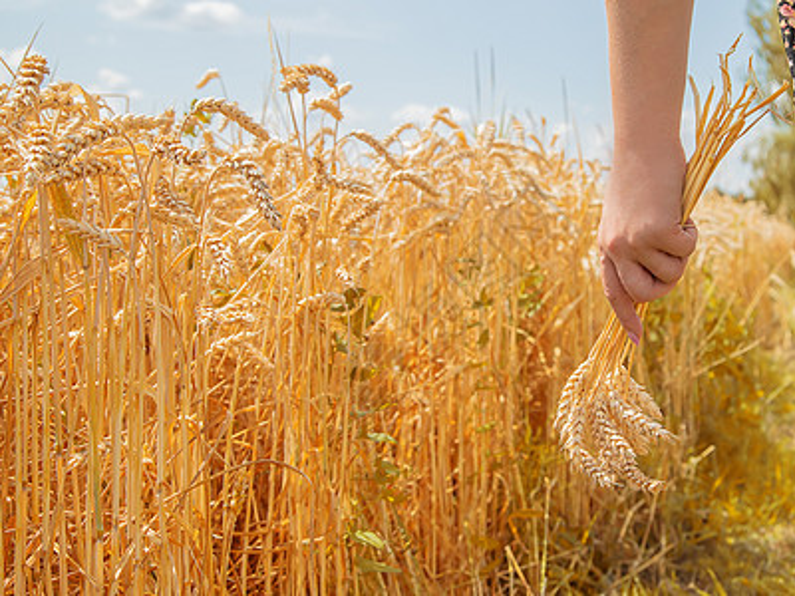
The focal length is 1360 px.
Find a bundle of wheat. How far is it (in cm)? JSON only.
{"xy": [603, 374], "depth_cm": 108.7}
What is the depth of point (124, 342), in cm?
102.8
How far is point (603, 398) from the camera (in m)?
1.09
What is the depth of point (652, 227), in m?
0.96
